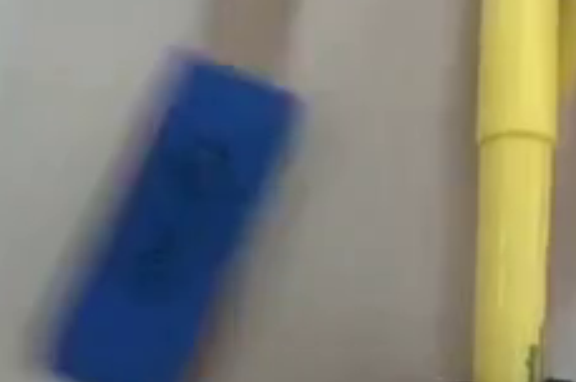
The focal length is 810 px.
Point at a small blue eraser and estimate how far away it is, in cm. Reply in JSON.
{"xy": [169, 234], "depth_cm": 11.1}
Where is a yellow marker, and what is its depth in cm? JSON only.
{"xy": [519, 124], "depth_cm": 10.7}
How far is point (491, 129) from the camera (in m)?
0.108
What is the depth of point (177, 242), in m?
0.111
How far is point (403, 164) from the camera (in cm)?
12.0
